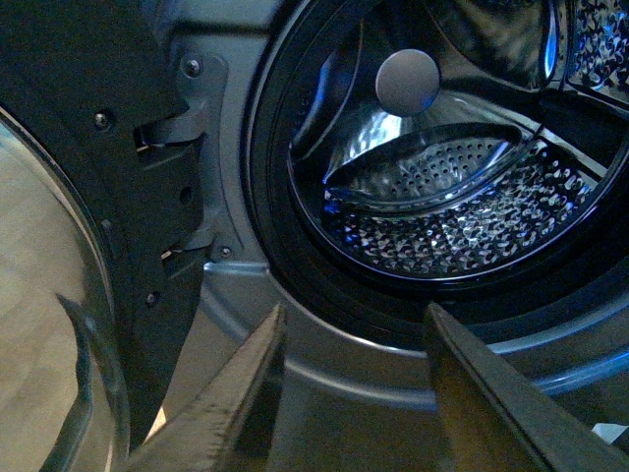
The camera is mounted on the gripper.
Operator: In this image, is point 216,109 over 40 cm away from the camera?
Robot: no
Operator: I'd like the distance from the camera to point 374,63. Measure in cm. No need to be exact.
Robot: It's 65 cm away.
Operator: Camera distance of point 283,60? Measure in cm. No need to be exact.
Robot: Looks like 25 cm.
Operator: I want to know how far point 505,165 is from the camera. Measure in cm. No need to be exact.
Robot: Depth: 74 cm.
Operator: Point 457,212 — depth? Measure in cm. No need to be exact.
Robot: About 76 cm from the camera.
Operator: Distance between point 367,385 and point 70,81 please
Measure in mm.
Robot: It comes to 370 mm.
